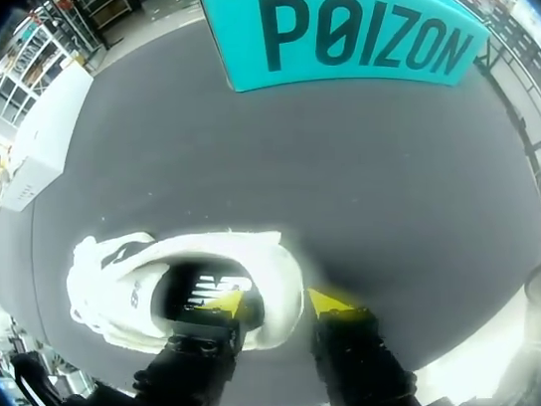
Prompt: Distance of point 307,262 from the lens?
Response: 19.1 centimeters, roughly.

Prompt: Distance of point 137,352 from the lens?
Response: 17.8 centimeters, roughly.

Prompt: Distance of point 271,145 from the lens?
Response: 22.4 centimeters, roughly.

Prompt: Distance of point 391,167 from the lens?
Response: 20.6 centimeters, roughly.

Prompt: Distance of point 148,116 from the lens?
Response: 26.0 centimeters, roughly.

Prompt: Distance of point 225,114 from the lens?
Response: 24.1 centimeters, roughly.

